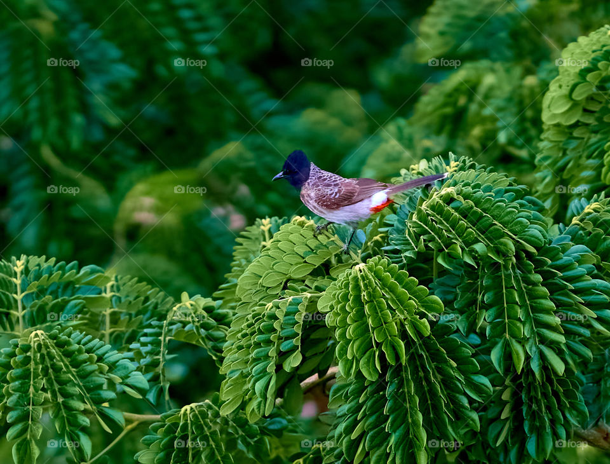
range offset the surface at (x=430, y=110) behind the bird located at (x=342, y=192): 46 centimeters.
the surface at (x=567, y=276) distance from lens: 96 centimeters.
sensor-to-surface at (x=89, y=370) distance: 103 centimeters.
depth to the surface at (x=262, y=315): 100 centimeters.
